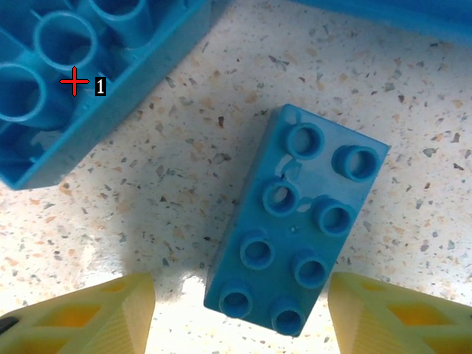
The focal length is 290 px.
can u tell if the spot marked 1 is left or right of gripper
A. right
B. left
B.
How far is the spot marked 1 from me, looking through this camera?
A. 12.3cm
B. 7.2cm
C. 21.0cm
B.
